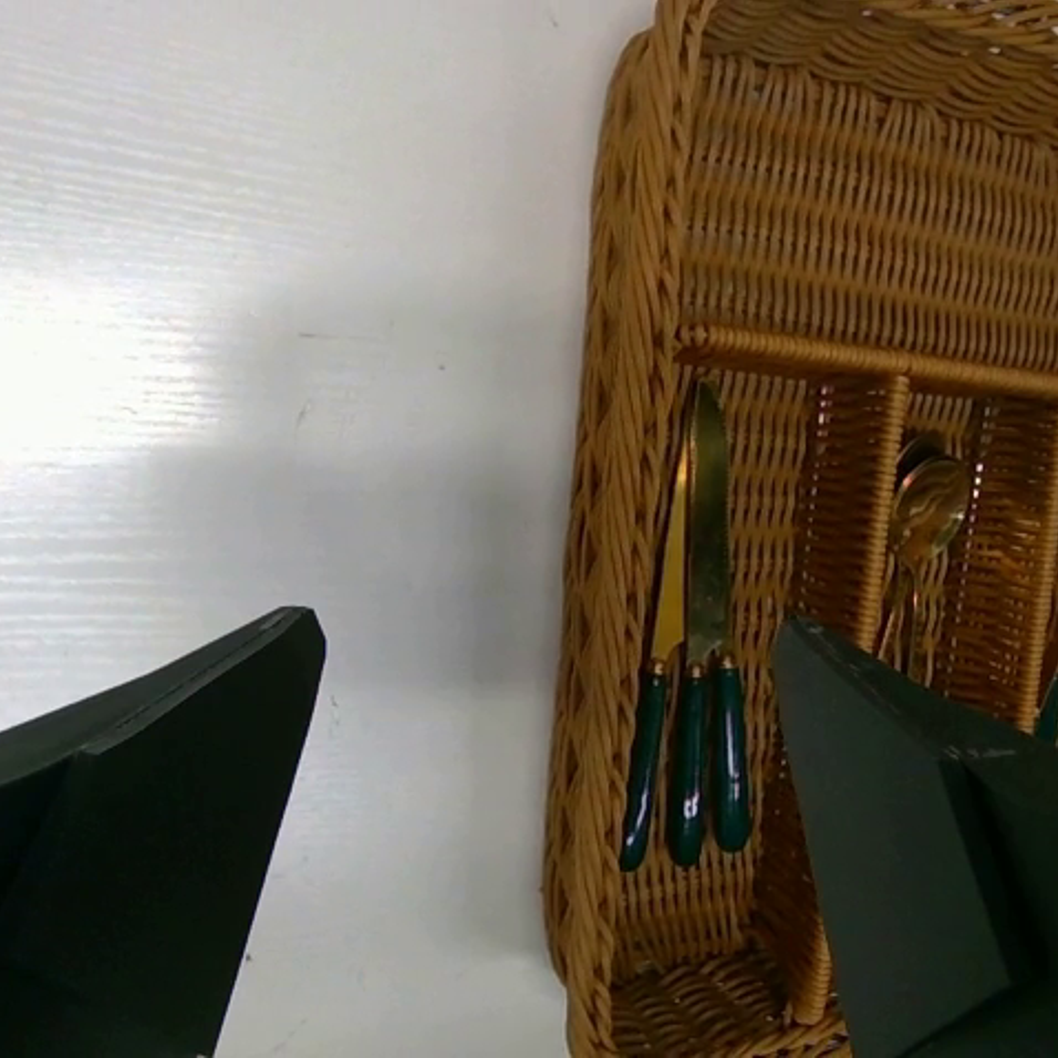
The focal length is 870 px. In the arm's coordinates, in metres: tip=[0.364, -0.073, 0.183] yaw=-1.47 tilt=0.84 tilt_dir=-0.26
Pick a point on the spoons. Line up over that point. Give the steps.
Spoons: at (928, 519)
Where the gripper would land: (385, 531)
Offset right in the image ≈ 0.217 m
Offset up in the image ≈ 0.001 m
Image right, in the arm's axes = (cos(yaw), sin(yaw)) = (cos(-1.47), sin(-1.47)) = (0.101, -0.995)
Image up, in the arm's axes = (-sin(yaw), cos(yaw)) = (0.995, 0.101)
Move = offset right × image right + offset up × image up = 0.217 × (0.101, -0.995) + 0.001 × (0.995, 0.101) = (0.023, -0.216) m
Goal = tip + move = (0.364, -0.073) + (0.023, -0.216) = (0.387, -0.289) m
Distance to move = √(0.023² + (-0.216)²) = 0.217 m
Lined up to begin with (within 0.02 m)? 0.217 ≥ 0.02, so no
